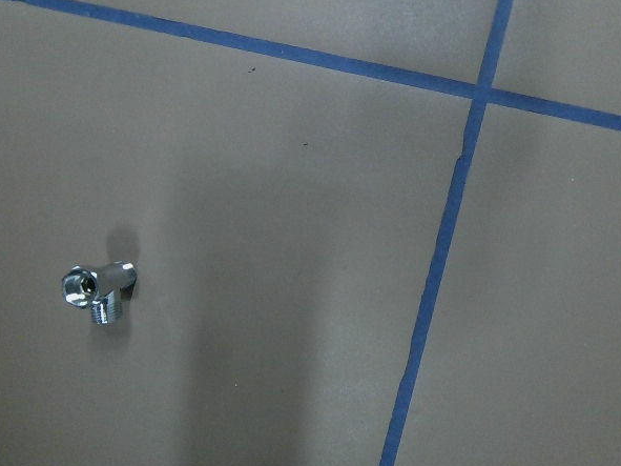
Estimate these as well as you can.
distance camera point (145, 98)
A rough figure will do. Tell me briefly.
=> It's 14 inches away.
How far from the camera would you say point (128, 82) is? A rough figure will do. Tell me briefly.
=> 14 inches from the camera.
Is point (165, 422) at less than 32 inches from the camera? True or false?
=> true
